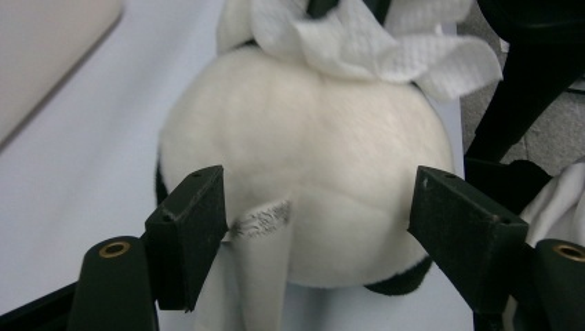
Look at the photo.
How far does the camera sit from the surface at <193, 145>? Reply in plain English.

The camera is 10.3 centimetres from the surface at <193, 145>.

Estimate the distance between the camera and the plush toy @ <304, 171>. Reply in plain English.

About 11.0 centimetres.

Which is closer: the surface at <138, 95>, the surface at <478, 297>? Reply in plain English.

The closer one is the surface at <478, 297>.

Which has the larger depth value, the surface at <338, 130> or the surface at <531, 295>? Reply in plain English.

The surface at <338, 130> is further away.

how far the surface at <138, 95> from the plush toy @ <304, 171>
Reply in plain English.

My estimate is 22.1 centimetres.

Need depth of the surface at <335, 215> from the camera. Reply in plain English.

About 10.9 centimetres from the camera.

Tell me if the surface at <202, 144> is nearer to the camera than 18 centimetres. Write 1 for yes and 0 for no.

1

